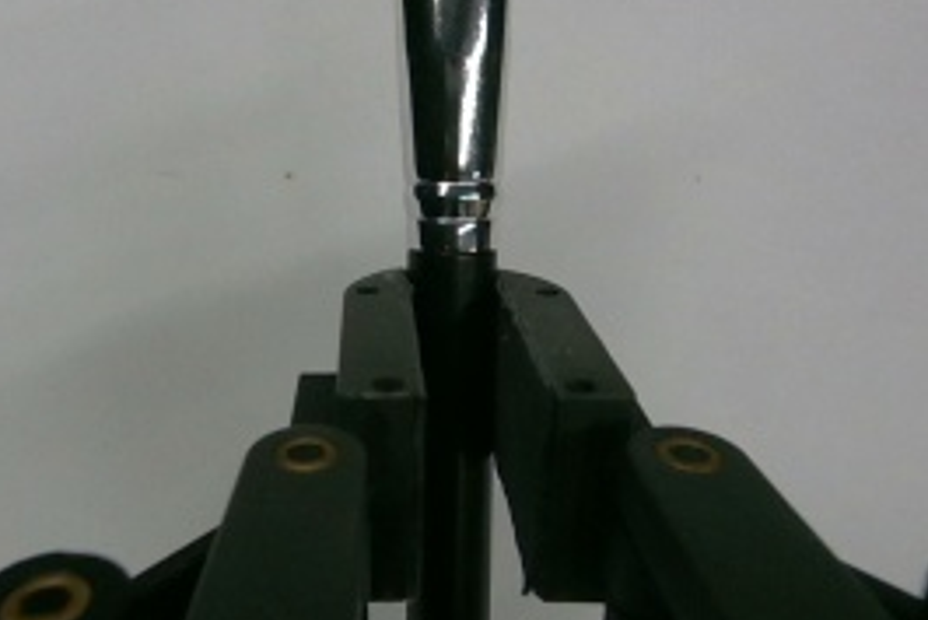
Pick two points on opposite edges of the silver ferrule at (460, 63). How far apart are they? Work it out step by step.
Real span ≈ 1.0 cm
Opposite edges: (404, 63), (499, 63)
Span in pixels = 499 - 404 = 95 px
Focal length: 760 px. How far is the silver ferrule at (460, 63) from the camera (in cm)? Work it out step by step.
Depth = focal length · real span / span in pixels = 760 · 1.0 / 95 = 8.0 cm
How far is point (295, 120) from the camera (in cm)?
18.9
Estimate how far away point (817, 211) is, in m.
0.19
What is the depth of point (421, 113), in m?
0.08
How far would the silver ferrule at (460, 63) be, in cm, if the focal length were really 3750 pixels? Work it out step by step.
Depth = focal length · real span / span in pixels = 3750 · 1.0 / 95 = 39.5 cm
